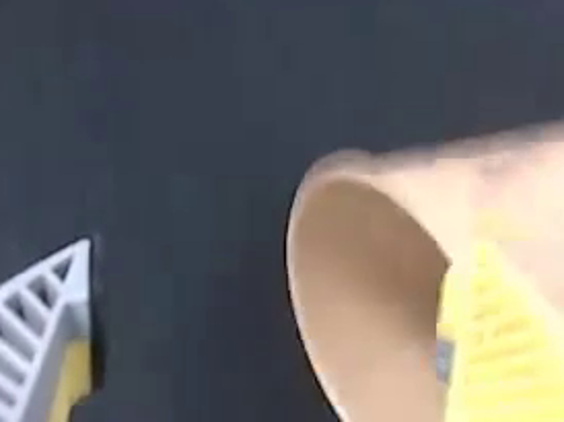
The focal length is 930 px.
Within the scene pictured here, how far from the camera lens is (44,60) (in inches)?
9.28

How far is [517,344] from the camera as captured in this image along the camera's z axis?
11.3cm

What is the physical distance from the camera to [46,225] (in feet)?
0.730

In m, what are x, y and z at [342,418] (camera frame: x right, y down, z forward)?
(0.013, 0.046, 0.220)

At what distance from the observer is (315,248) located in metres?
0.219

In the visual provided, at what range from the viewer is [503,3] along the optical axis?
0.271 metres

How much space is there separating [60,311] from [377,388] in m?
0.123

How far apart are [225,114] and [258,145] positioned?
12mm

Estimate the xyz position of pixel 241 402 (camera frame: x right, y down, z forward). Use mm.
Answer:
(-9, 43, 220)

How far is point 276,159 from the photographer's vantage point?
0.792ft

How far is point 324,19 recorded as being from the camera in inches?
10.15

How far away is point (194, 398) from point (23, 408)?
12.4 centimetres

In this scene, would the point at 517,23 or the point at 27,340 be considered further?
the point at 517,23

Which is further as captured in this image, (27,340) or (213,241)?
(213,241)

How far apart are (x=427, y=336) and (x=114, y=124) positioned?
90 millimetres

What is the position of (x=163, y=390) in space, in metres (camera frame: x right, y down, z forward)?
(-0.027, 0.040, 0.217)

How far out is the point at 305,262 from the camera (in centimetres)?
22.0

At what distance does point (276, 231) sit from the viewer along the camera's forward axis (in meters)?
0.235

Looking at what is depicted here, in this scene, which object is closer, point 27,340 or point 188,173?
point 27,340

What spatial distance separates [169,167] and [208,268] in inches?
1.07

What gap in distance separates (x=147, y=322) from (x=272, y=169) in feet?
0.166
